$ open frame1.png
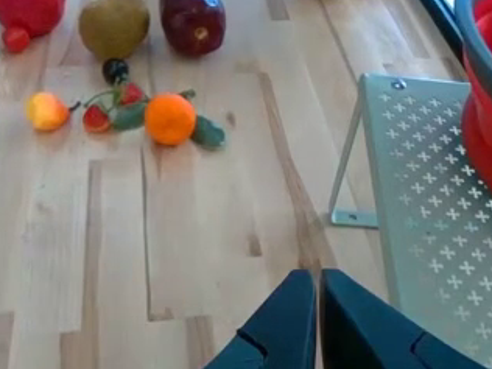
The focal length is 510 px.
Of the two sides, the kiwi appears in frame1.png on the left.
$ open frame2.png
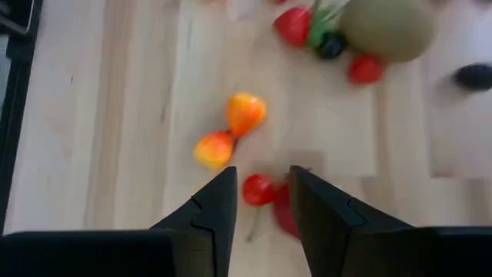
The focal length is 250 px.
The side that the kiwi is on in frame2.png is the right.
